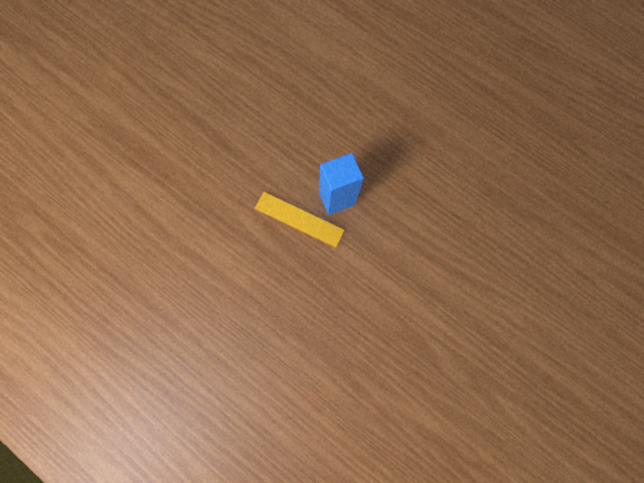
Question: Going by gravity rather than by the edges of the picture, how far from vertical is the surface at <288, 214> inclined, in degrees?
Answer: 90 deg

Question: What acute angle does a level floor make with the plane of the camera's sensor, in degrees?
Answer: 12 deg

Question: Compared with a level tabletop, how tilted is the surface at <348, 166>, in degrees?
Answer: 0 deg

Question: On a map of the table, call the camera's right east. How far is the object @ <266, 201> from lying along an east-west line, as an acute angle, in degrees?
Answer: 26 deg

